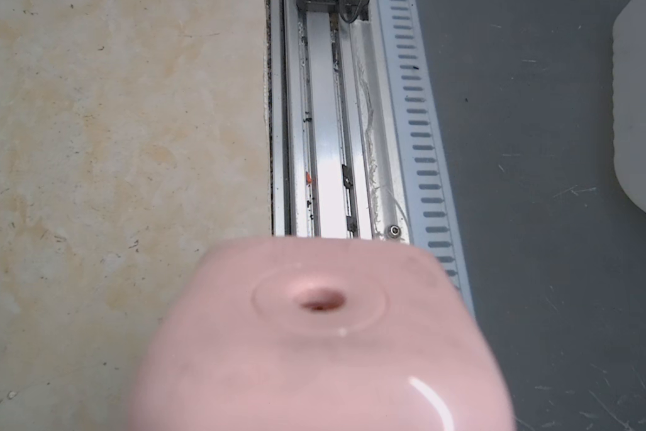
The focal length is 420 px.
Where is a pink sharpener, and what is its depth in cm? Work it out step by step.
Position in the image: (319, 394)
Endpoints: (137, 376), (501, 376)
Apparent size = 501 - 137 = 364 px
Real size ~ 5.2 cm
Depth = focal length * real size / apparent size = 420 * 5.2 / 364 = 6.0 cm
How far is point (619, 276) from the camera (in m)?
0.325
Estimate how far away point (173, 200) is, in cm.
30.8
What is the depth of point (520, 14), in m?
0.425
